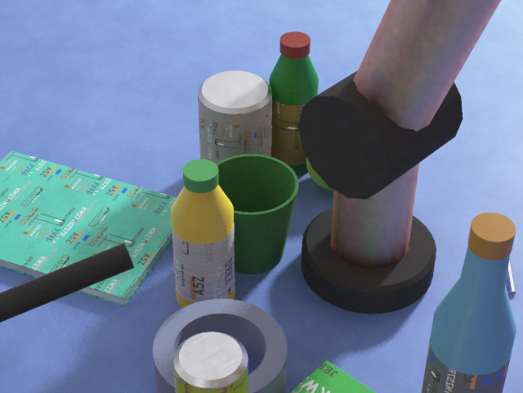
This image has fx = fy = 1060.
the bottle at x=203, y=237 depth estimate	90.5 cm
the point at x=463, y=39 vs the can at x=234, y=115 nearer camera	the point at x=463, y=39
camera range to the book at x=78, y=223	104.7 cm
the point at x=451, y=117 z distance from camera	89.4 cm
